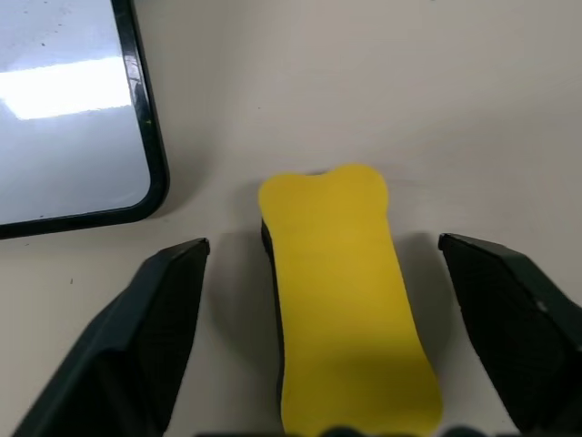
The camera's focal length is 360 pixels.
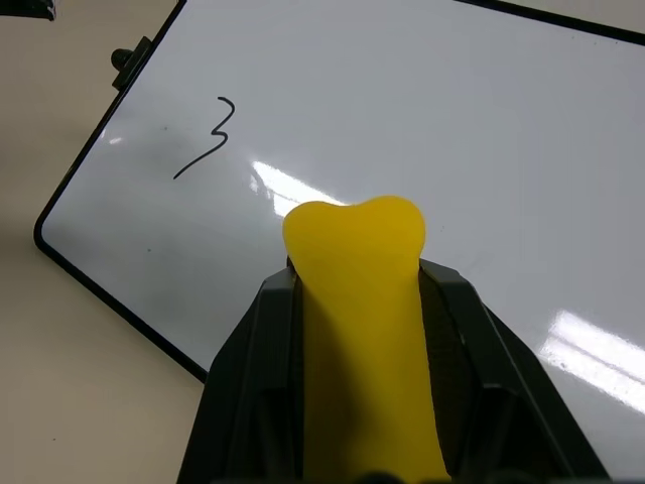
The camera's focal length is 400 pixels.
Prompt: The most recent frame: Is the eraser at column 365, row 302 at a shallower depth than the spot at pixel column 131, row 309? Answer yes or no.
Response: Yes

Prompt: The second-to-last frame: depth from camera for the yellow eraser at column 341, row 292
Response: Around 9.0 cm

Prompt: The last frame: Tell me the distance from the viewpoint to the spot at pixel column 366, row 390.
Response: Around 8.3 cm

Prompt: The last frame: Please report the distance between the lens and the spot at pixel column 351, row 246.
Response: Around 9.3 cm

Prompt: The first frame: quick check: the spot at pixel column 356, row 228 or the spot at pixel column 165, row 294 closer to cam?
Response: The spot at pixel column 165, row 294

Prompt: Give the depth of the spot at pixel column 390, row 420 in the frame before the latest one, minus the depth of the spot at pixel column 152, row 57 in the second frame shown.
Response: -13.4 cm

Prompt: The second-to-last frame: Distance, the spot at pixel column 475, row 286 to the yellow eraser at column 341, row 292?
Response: Around 3.1 cm

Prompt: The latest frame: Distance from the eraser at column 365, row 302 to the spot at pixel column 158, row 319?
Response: Around 12.7 cm

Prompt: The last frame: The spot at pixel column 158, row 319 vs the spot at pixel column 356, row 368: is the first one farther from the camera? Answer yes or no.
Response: Yes

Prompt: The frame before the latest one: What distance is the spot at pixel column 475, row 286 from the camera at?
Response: Around 8.3 cm

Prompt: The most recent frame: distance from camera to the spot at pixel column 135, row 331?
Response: Around 18.3 cm

